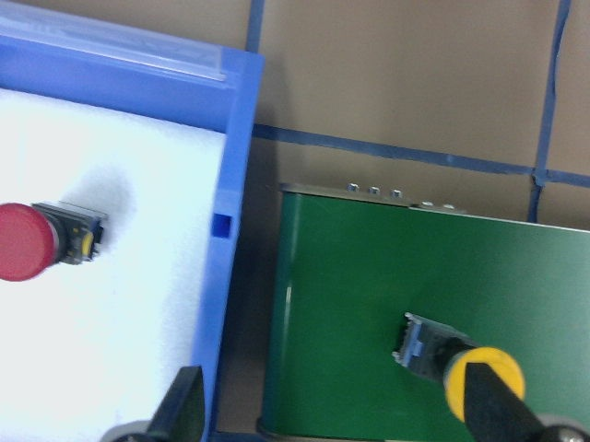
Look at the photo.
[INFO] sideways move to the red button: Left by 6in
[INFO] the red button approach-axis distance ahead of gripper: 2in
